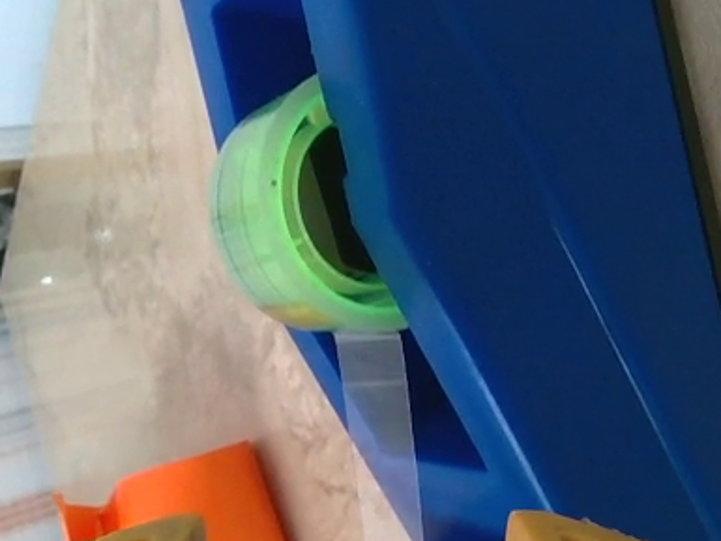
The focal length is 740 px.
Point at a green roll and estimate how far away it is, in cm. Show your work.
Position in the image: (283, 210)
Opposite edges: (251, 115), (329, 330)
Span in pixels = sqrt((329 - 251)^2 + (330 - 115)^2) = 229 px
Physical span: about 3.5 cm
Depth = focal length * physical span / span in pixels = 740 * 3.5 / 229 = 11.3 cm
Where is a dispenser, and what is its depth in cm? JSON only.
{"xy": [545, 116], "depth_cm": 11.0}
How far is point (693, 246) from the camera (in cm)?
12.3
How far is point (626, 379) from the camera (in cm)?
11.4
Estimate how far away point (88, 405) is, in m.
0.606
